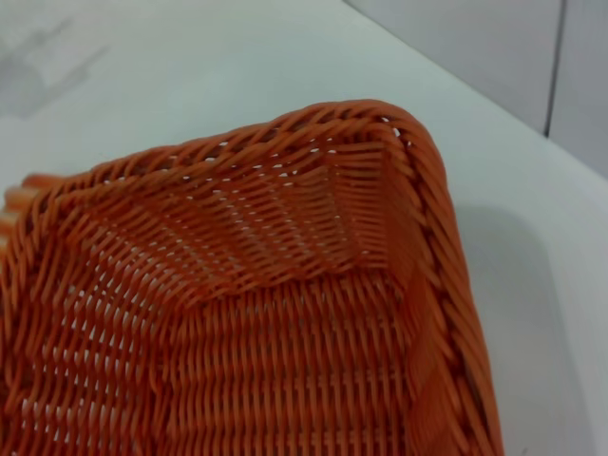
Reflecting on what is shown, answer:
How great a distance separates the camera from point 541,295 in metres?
0.294

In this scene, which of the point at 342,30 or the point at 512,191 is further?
the point at 342,30

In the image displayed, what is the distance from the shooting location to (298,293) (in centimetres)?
33.7

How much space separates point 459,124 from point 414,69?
0.056 meters

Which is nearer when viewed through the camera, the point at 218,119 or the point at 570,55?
the point at 570,55

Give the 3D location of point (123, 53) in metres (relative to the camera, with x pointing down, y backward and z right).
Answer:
(-0.142, -0.470, -0.151)

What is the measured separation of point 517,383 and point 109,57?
1.283 feet

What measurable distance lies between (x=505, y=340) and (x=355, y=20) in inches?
10.07

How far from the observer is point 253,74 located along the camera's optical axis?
421mm

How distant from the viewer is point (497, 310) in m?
0.296

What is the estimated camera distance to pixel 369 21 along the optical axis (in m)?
0.418

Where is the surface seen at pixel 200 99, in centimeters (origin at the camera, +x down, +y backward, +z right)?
(-9.5, -42.3, -8.0)

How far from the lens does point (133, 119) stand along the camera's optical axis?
431mm

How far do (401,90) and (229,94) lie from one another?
12.5cm

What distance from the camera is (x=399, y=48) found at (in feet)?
1.307

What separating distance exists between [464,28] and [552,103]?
0.066 meters

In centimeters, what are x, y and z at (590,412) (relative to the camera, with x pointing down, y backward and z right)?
(8.4, -26.5, 12.8)

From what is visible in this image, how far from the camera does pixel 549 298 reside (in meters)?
0.293

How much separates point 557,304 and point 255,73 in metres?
0.258

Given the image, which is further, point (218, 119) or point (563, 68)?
point (218, 119)

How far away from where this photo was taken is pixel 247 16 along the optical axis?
1.489 feet
